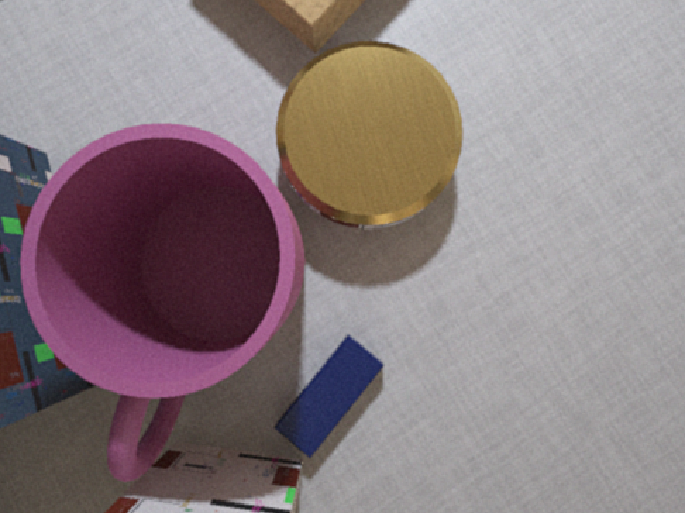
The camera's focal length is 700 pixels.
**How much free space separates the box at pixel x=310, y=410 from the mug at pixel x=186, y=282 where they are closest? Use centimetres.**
3

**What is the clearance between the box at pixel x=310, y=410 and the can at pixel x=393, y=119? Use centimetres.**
5

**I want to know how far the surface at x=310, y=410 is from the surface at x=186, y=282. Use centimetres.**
8

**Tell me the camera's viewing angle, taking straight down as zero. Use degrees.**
1

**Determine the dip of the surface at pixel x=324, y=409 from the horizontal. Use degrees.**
0

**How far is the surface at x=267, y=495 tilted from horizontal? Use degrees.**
90

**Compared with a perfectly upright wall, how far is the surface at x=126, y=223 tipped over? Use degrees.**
2

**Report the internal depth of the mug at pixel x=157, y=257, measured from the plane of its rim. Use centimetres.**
11

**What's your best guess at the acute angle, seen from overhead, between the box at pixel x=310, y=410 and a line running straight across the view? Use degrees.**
51

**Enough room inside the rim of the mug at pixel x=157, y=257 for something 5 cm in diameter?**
Yes

